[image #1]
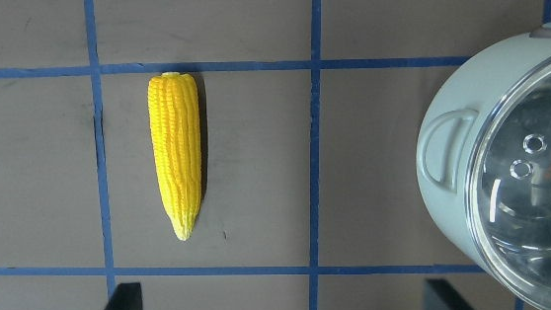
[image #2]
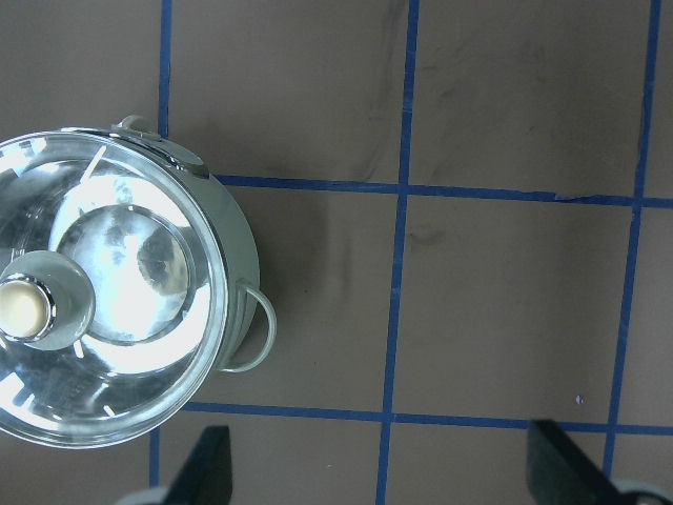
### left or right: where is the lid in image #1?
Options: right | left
right

